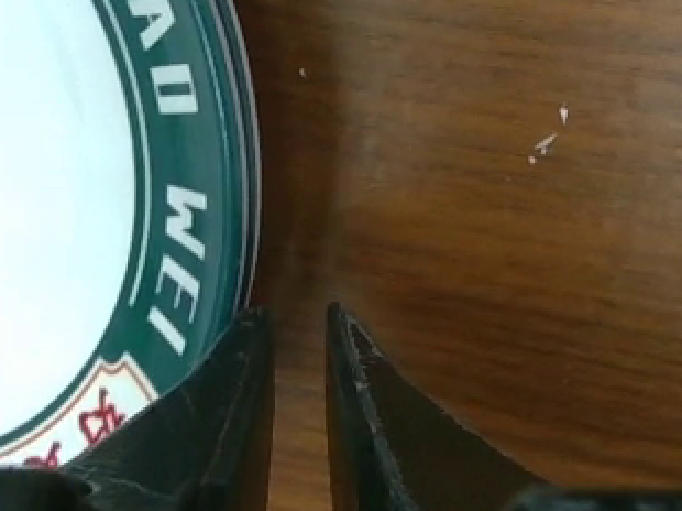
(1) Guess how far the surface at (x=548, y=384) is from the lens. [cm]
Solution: Around 17.3 cm.
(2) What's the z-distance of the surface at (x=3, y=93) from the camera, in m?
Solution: 0.168 m, roughly.
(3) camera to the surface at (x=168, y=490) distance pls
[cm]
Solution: Around 7.4 cm.
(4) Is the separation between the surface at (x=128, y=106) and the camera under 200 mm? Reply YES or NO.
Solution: YES
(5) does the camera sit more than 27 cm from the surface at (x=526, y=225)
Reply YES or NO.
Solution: NO
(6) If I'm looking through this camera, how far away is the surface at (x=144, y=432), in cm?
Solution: 9.0 cm or so.
